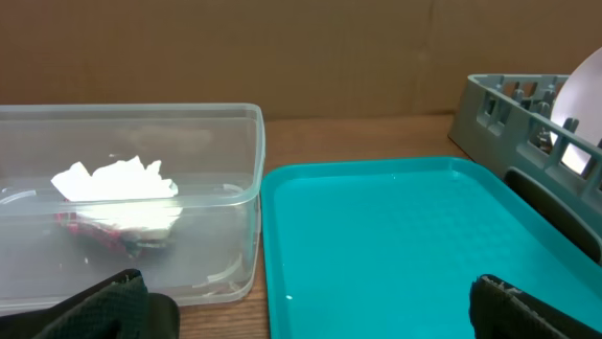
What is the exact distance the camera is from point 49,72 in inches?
21.03

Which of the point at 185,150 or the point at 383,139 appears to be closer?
the point at 185,150

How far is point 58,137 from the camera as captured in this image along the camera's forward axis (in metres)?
0.38

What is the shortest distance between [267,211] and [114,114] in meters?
0.20

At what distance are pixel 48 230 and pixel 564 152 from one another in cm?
48.6

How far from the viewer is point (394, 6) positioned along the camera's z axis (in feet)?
1.78

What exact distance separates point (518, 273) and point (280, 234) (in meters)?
0.23

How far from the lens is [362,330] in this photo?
0.860 ft

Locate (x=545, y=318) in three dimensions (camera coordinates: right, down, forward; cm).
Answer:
(4.9, 3.0, 6.7)

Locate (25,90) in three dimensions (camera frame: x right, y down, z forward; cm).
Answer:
(-43.5, -12.5, 54.4)

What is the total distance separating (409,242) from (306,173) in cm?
15.8

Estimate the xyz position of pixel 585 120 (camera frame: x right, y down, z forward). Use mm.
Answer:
(376, -64, 432)

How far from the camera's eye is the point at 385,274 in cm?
31.0

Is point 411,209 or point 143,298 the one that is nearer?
point 143,298

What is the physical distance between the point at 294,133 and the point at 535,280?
1.258 feet

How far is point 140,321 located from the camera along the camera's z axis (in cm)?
9.4

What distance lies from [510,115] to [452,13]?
0.23 m

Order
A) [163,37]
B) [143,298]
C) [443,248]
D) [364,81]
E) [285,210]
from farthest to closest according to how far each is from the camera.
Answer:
[364,81]
[163,37]
[285,210]
[443,248]
[143,298]

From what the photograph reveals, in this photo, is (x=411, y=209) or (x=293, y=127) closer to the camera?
(x=411, y=209)

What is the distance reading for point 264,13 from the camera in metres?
0.53

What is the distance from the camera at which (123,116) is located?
37.3 cm

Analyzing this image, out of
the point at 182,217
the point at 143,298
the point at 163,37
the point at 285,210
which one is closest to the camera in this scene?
the point at 143,298

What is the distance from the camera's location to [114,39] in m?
0.52
